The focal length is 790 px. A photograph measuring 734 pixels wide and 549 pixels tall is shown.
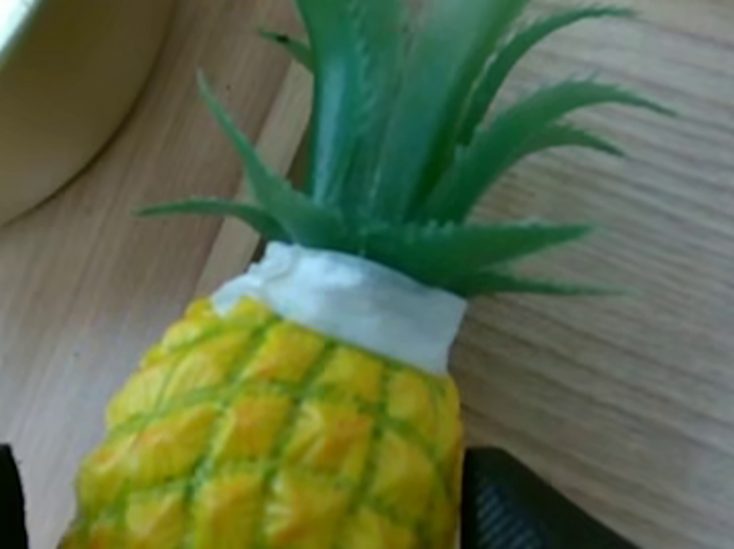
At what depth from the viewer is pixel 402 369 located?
0.109m

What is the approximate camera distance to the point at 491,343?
5.98 inches

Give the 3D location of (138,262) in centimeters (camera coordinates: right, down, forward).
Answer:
(-5.2, -0.3, 17.7)

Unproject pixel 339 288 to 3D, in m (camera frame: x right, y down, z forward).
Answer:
(-0.004, 0.002, 0.106)

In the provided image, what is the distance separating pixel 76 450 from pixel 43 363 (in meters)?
0.022

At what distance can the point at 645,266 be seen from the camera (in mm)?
148

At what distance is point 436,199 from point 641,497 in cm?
7.3

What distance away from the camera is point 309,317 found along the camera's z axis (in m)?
0.107

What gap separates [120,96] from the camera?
170 mm

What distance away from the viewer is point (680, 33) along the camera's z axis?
15.1cm

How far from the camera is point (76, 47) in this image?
0.460 feet

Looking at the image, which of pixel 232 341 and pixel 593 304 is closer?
pixel 232 341

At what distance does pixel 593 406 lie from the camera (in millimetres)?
147

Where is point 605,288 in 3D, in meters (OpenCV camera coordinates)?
(0.044, 0.003, 0.149)

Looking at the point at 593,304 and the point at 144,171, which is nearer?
the point at 593,304

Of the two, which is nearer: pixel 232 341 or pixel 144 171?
pixel 232 341

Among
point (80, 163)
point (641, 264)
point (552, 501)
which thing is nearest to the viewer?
point (552, 501)

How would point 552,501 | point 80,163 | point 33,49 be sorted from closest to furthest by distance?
1. point 552,501
2. point 33,49
3. point 80,163

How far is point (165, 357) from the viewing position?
0.107 meters

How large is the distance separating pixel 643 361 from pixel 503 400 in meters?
0.026

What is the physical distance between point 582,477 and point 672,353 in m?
0.028

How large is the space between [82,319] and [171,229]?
3.0 centimetres

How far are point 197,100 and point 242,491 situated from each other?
108 millimetres
